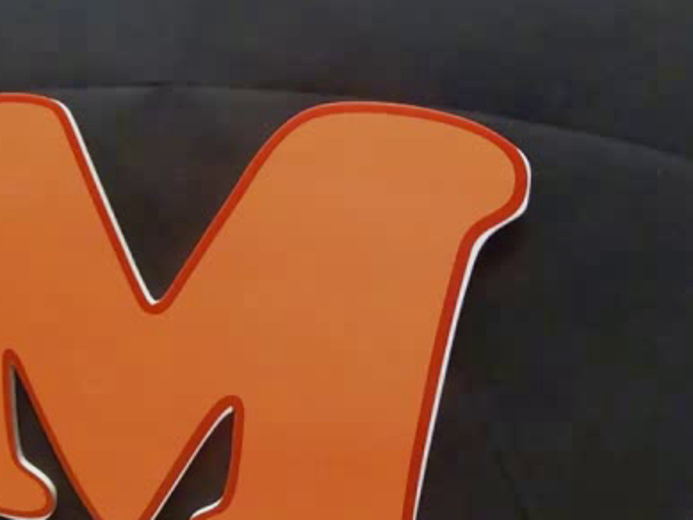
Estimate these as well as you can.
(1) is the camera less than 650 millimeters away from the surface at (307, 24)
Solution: yes
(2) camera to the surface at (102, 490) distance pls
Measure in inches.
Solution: 10.5 inches
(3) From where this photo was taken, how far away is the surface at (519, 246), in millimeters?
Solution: 264 millimeters
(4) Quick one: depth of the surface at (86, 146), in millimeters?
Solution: 261 millimeters
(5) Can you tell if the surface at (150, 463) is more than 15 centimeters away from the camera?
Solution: yes
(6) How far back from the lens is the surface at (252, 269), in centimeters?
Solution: 25.8 centimeters
